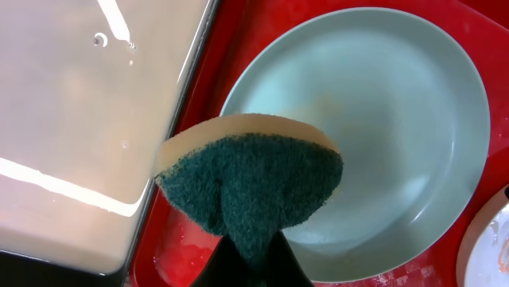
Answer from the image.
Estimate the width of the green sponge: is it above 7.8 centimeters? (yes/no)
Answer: No
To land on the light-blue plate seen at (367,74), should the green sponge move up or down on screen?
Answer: Up
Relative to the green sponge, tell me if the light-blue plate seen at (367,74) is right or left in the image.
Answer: Right
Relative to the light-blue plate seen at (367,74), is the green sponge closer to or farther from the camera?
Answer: Closer
